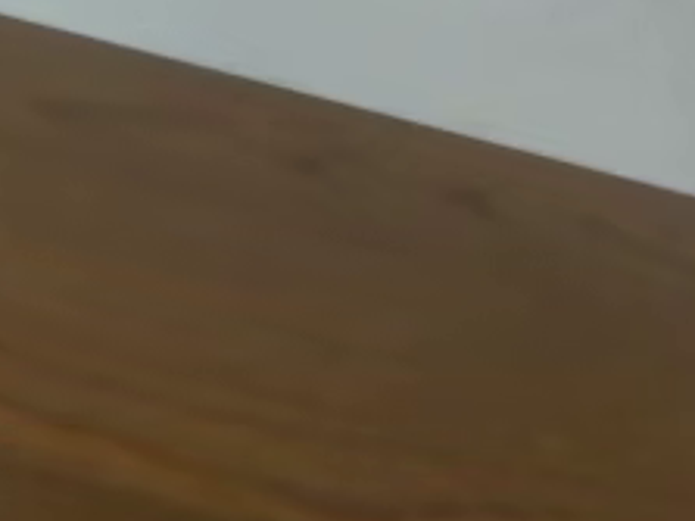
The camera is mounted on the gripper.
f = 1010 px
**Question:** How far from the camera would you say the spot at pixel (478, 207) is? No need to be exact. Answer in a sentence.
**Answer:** That's 0.56 m.

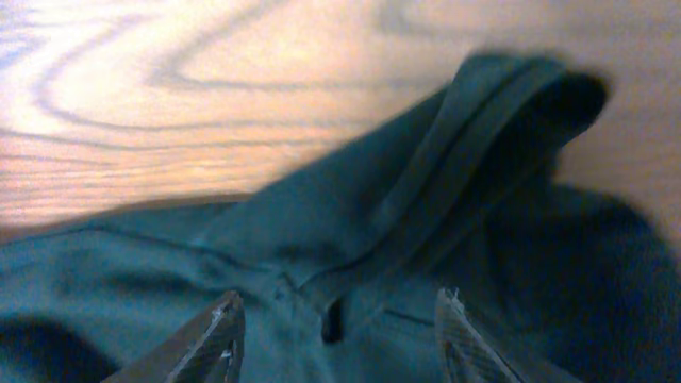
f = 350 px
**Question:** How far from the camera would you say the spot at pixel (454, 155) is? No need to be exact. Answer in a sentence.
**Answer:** That's 0.14 m.

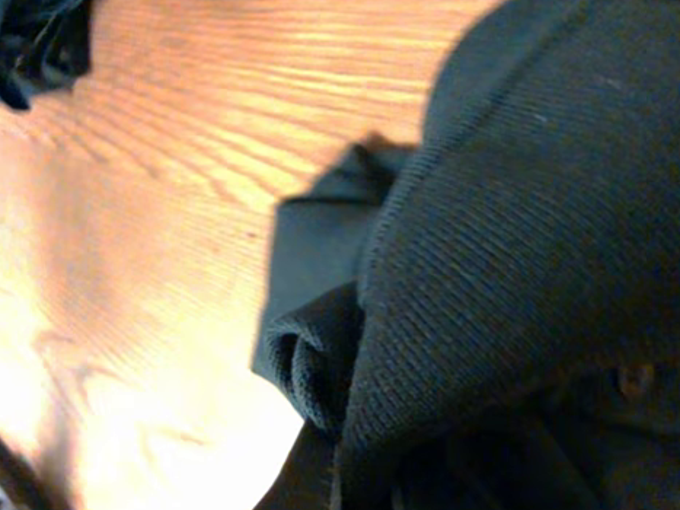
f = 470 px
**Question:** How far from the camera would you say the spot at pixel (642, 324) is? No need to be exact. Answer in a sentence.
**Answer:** That's 0.10 m.

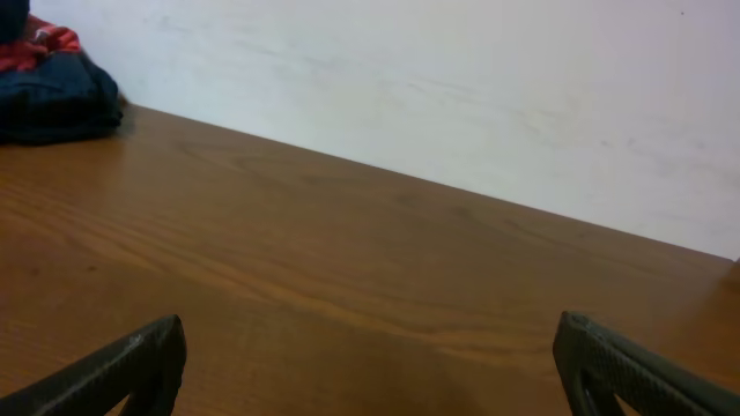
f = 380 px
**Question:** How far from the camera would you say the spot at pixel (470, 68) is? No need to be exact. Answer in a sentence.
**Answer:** That's 0.53 m.

